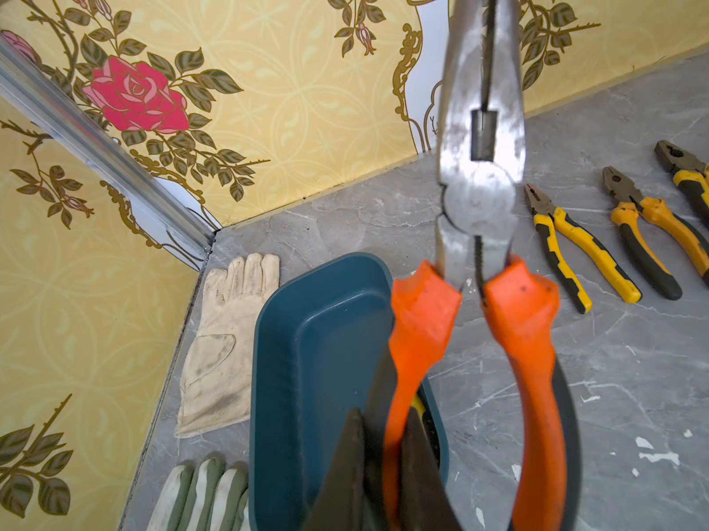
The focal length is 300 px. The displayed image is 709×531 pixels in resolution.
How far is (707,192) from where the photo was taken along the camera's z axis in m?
0.272

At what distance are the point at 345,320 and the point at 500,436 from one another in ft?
0.648

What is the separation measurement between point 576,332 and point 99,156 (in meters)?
0.682

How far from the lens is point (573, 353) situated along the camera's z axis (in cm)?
26.4

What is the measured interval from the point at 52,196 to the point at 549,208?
0.656 m

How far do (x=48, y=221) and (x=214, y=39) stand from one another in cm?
32.0

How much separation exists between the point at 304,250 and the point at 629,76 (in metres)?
0.575

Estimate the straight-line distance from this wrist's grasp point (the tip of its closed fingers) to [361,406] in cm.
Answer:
23.3

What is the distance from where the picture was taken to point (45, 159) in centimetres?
44.1

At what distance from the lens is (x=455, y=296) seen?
7.0 cm

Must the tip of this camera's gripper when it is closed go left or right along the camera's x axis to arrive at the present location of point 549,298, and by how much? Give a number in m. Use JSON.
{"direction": "right", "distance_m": 0.039}

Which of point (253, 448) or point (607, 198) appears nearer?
point (253, 448)

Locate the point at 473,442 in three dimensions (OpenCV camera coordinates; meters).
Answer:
(0.106, 0.147, 0.260)

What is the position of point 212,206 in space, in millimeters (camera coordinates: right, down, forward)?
(-280, -112, 613)

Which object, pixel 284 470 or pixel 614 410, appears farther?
pixel 284 470

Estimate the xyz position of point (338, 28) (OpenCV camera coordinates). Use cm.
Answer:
(-2.1, -30.7, 40.3)

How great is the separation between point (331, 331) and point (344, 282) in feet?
0.192

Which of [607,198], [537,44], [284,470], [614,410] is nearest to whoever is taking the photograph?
[614,410]

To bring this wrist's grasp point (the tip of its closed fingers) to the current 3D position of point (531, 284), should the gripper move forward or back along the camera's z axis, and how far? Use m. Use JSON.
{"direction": "back", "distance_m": 0.029}

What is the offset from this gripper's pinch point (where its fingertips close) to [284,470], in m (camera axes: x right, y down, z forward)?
(-0.072, 0.131, 0.192)

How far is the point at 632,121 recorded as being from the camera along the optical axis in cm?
37.4

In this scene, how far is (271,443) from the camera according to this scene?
29.1cm

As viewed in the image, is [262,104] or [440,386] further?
[262,104]

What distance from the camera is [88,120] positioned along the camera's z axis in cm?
47.7

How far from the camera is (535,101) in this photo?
478mm

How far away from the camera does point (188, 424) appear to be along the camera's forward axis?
388 millimetres

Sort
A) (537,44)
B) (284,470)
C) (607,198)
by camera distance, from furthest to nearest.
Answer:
(537,44), (607,198), (284,470)
